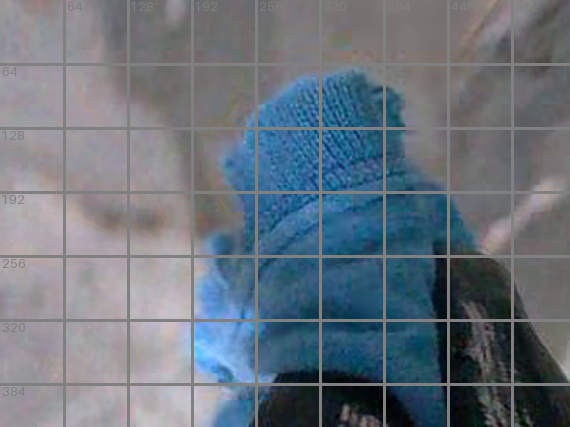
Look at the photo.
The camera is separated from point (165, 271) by 65.6 cm.
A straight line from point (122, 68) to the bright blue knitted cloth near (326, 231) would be 63.9 cm long.
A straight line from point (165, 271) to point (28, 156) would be 16.8 cm long.
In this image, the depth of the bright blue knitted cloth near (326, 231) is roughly 8.1 cm.
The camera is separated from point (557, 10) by 68.5 cm.
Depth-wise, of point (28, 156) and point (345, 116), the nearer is point (345, 116).
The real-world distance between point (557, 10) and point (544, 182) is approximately 18.3 cm.
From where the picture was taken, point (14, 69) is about 68.5 cm away.
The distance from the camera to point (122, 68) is 68.3 cm.
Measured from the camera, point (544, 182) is 65.0 cm away.
